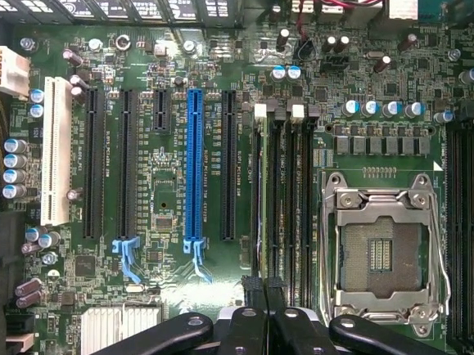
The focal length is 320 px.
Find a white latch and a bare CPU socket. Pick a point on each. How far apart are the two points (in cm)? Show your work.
White latch: pixel (260, 111), depth: about 18.6 cm
Bare CPU socket: pixel (380, 249), depth: about 20.1 cm
Gap across the image: about 11.3 cm
Depth gap = 20.1 - 18.6 = 1.5 cm
Straight-line distance = sqrt(gap across the image^2 + depth gap^2) = sqrt(11.3^2 + 1.5^2) = 11.4 cm
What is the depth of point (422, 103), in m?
0.208
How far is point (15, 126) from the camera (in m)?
0.198
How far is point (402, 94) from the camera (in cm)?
20.8
